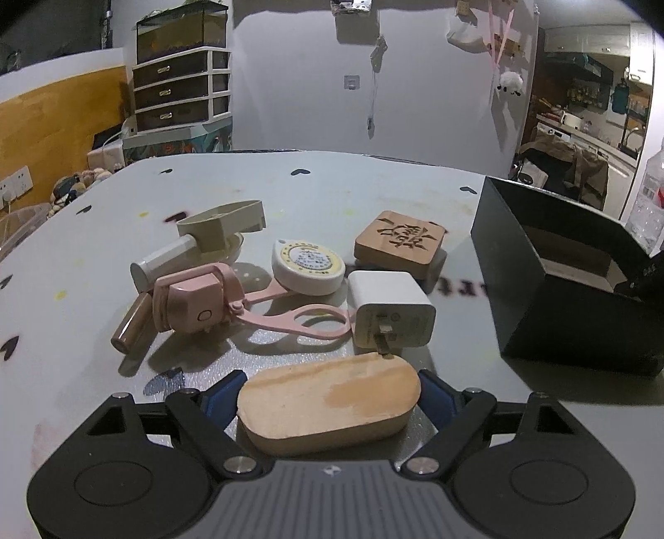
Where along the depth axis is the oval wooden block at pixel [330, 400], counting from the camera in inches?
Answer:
5.1
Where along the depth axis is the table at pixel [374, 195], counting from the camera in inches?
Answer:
14.2
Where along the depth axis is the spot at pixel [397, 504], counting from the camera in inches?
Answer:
1.9
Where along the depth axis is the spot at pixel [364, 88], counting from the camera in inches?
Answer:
35.1
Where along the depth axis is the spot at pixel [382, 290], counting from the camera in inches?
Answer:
6.6
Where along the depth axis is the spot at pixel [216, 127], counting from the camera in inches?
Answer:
35.9
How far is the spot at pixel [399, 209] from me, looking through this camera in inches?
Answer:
13.1
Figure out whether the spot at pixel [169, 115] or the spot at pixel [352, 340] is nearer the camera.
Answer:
spot at pixel [352, 340]
